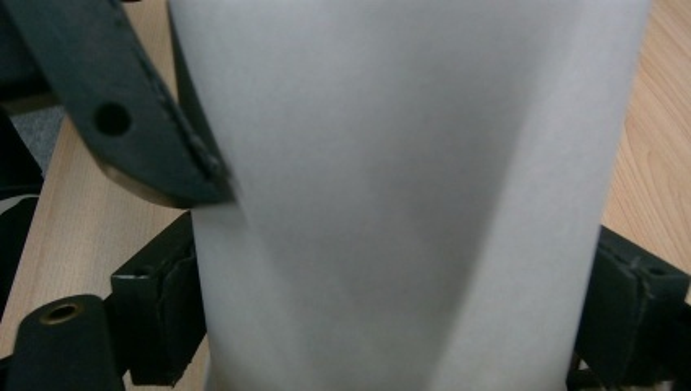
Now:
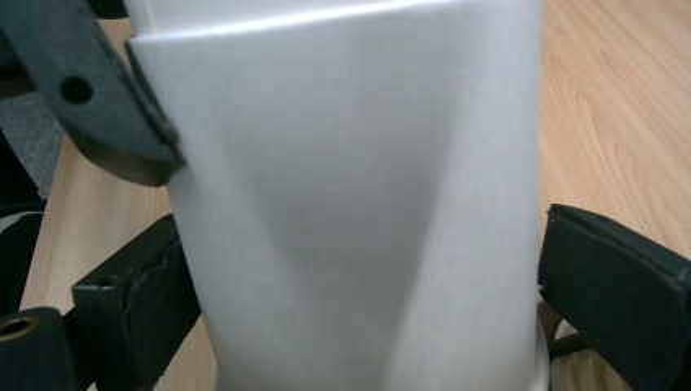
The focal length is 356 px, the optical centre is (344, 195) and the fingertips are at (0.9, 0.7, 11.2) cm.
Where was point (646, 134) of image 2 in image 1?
[682, 144]
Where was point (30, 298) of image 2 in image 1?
[18, 294]
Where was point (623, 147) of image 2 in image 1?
[657, 157]
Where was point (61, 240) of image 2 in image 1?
[54, 232]
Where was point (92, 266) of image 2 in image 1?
[85, 261]
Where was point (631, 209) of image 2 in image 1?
[664, 224]
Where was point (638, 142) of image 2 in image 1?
[673, 152]
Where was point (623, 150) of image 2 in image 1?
[657, 160]
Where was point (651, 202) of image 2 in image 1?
[685, 218]
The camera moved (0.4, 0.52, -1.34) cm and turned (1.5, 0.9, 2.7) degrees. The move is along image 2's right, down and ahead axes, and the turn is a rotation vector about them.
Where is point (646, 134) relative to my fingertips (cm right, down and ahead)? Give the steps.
Same point in image 1: (682, 144)
Lens distortion: small
Without the rotation = (682, 144) rotated by (-1.5, -0.9, -2.7) degrees = (668, 139)
Shift in x = 668 - 646 = 22 px
Pixels from centre = 668 - 344 = 324 px
Depth = (focal length * move right - pixels from centre * move ahead) / shift = (356 * 0.4 - 324 * (-1.34)) / 22 = (142.4 - (-434.16)) / 22 = 576.56 / 22 = 26.2 cm
Right of the camera ~ 22.5 cm
Down from the camera ~ -4.5 cm
From the fingertips = (right, down, depth) - fingertips = (22.5, -4.5, 26.2) - (0.9, 0.7, 11.2) = (21.6, -5.2, 15.0) cm
Between the fingers? no
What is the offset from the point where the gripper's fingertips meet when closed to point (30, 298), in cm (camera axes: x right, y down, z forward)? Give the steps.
Same point in image 1: (18, 294)
Lens distortion: small
Without the rotation = (18, 294) rotated by (-1.5, -0.9, -2.7) degrees = (10, 321)
Shift in y = 321 - 298 = 23 px
Pixels from centre = 321 - 195 = 126 px
Depth = (focal length * move down - pixels from centre * move ahead) / shift = (356 * 0.52 - 126 * (-1.34)) / 23 = (185.12 - (-168.84)) / 23 = 353.96 / 23 = 15.4 cm
Right of the camera ~ -13.8 cm
Down from the camera ~ 4.6 cm
From the fingertips = (right, down, depth) - fingertips = (-13.8, 4.6, 15.4) - (0.9, 0.7, 11.2) = (-14.7, 3.9, 4.2) cm
Between the fingers? no
